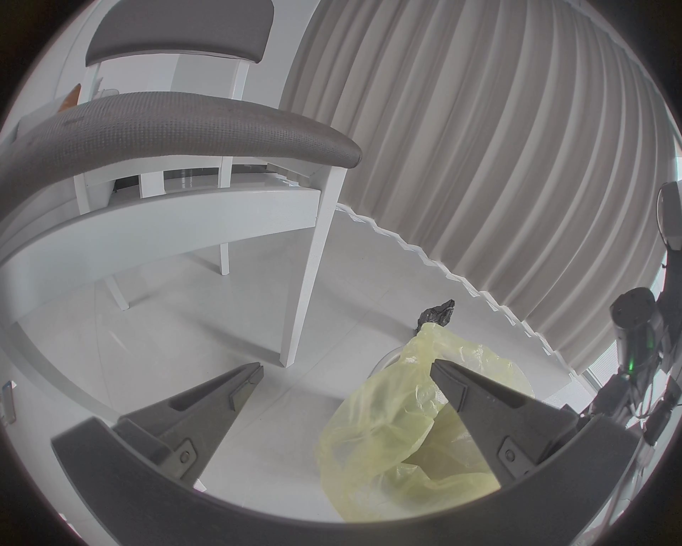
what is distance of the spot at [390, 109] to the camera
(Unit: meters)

0.978

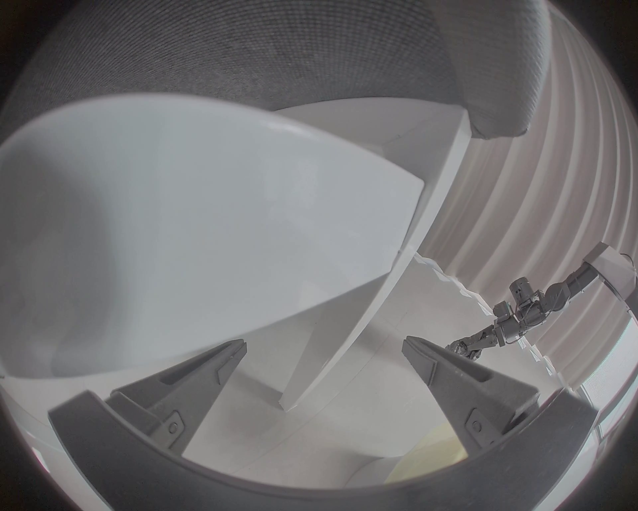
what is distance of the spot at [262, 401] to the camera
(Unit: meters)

0.261

